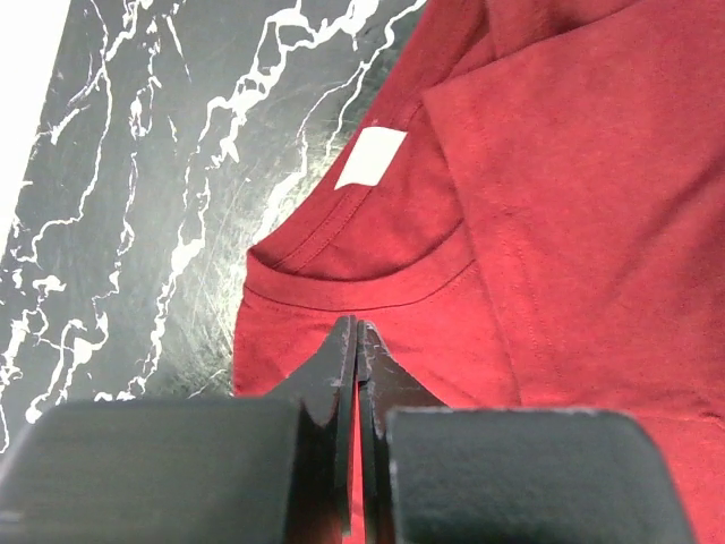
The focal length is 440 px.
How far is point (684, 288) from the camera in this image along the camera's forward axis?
0.212 m

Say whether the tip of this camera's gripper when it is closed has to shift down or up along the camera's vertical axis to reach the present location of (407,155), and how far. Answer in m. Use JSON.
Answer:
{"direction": "up", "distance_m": 0.079}

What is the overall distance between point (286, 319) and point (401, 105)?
12.9 centimetres

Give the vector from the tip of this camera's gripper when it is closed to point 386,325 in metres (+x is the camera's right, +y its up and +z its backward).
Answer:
(0.014, -0.008, -0.096)

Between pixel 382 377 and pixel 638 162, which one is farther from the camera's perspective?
pixel 638 162

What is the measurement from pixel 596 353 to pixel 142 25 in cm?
29.4

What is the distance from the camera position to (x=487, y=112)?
20.3 centimetres

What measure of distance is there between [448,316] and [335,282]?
0.208 feet

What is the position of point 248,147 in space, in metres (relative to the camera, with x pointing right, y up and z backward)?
(-0.062, 0.069, -0.237)

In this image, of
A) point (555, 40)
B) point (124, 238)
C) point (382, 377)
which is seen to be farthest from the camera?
point (124, 238)

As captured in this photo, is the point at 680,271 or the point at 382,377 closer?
the point at 382,377

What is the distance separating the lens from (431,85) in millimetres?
206

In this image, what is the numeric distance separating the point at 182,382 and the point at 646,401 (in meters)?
0.273

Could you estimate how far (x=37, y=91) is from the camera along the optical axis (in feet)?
0.819

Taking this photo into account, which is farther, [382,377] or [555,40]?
[555,40]

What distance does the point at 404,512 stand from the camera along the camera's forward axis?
1.16 inches

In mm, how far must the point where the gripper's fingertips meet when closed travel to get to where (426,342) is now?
104

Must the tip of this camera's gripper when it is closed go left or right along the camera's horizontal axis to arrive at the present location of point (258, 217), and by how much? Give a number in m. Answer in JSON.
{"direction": "left", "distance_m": 0.057}

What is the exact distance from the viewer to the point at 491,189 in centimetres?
21.7

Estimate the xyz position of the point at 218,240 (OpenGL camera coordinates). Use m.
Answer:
(-0.084, 0.020, -0.255)

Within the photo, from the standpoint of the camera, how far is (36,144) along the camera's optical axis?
10.20 inches

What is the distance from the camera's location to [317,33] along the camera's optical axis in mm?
215

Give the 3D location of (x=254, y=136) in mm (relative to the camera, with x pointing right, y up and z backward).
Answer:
(-59, 74, -235)

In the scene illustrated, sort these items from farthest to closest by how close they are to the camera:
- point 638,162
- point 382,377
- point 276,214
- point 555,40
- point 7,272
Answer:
point 7,272
point 276,214
point 638,162
point 555,40
point 382,377

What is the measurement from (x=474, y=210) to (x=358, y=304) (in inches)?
3.12

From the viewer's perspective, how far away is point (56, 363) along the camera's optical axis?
30.1cm

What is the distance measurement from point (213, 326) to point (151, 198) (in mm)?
84
